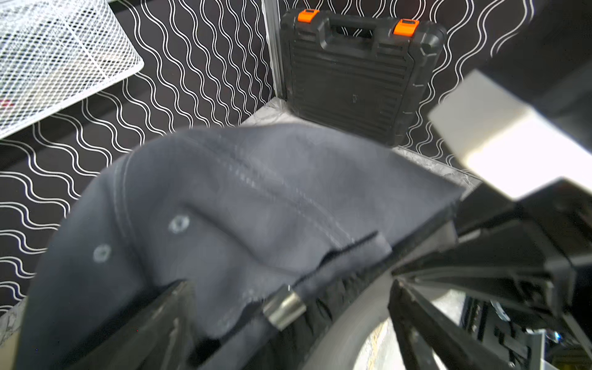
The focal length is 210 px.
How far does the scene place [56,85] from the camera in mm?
278

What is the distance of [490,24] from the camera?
37.1 cm

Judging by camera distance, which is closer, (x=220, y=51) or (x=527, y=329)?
(x=527, y=329)

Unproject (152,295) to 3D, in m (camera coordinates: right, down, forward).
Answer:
(-0.079, 0.064, 0.117)

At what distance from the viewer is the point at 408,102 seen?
47.5 centimetres

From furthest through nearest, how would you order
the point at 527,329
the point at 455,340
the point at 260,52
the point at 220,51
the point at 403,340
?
the point at 260,52 > the point at 220,51 > the point at 527,329 > the point at 403,340 > the point at 455,340

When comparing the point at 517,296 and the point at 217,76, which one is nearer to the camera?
the point at 517,296

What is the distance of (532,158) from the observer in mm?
58

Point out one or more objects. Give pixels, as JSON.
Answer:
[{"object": "metal buckle", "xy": [283, 309]}]

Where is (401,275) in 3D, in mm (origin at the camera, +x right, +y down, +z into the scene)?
(77, 66, 145)

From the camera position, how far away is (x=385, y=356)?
33.5cm

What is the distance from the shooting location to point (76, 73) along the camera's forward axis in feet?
0.950

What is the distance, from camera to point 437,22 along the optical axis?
415 mm

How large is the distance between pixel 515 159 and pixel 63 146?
630mm

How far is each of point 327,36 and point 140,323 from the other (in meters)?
0.570

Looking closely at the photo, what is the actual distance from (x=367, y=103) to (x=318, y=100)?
0.478 feet

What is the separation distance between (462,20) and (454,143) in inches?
19.51

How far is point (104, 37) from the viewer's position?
29.8 cm
